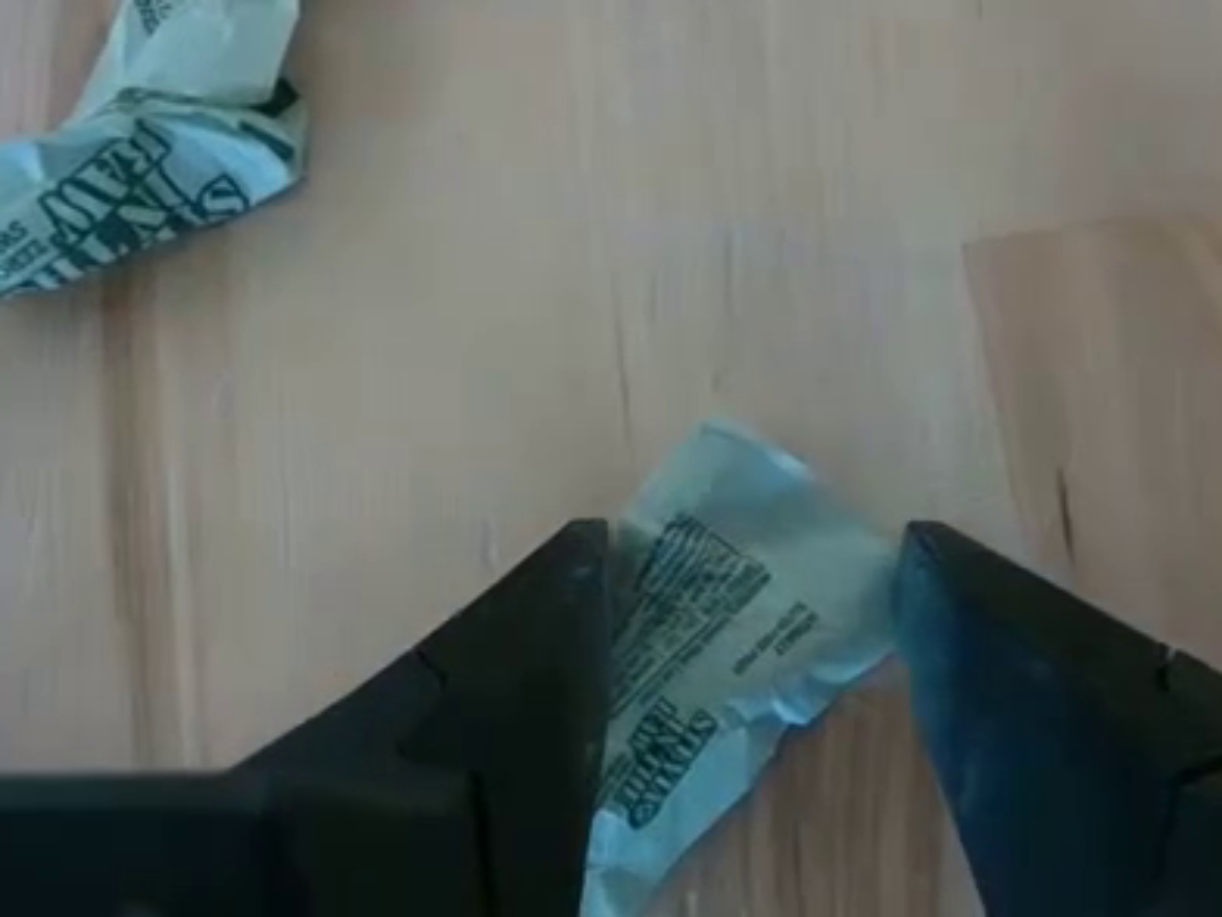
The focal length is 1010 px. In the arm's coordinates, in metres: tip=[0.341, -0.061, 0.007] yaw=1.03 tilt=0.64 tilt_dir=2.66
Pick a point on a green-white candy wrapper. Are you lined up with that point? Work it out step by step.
Green-white candy wrapper: pixel (724, 637)
Spot straight below the gripper: (763, 566)
Error right in the image ≈ -0.004 m
Error up in the image ≈ -0.008 m
Image right, in the arm's axes = (cos(yaw), sin(yaw)) = (cos(1.03), sin(1.03)) = (0.515, 0.857)
Image up, in the arm's axes = (-sin(yaw), cos(yaw)) = (-0.857, 0.515)
Move = error right × image right + error up × image up = -0.004 × (0.515, 0.857) + (-0.008) × (-0.857, 0.515) = (0.005, -0.008) m
Target = tip + move = (0.341, -0.061) + (0.005, -0.008) = (0.346, -0.069) m
Length of the move = √(0.005² + (-0.008)²) = 0.009 m
Lined up (within 0.02 m)? 0.009 < 0.02, so yes
